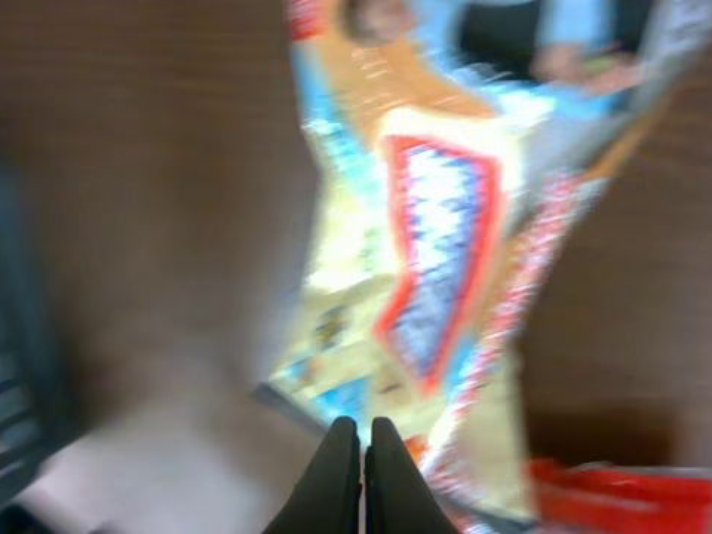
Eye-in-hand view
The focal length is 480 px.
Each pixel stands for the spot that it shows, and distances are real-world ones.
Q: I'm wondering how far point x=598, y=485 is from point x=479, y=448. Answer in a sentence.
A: The real-world distance between point x=479, y=448 and point x=598, y=485 is approximately 45 mm.
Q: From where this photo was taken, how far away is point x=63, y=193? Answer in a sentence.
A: The camera sees point x=63, y=193 at a depth of 362 mm.
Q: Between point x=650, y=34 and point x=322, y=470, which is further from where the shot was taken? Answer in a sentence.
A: Measured from the camera, the farther of point x=322, y=470 and point x=650, y=34 is point x=650, y=34.
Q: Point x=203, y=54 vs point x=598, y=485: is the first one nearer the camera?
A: nope
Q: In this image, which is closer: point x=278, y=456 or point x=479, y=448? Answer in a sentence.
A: Of the two, point x=278, y=456 and point x=479, y=448, the one nearest the camera is point x=479, y=448.
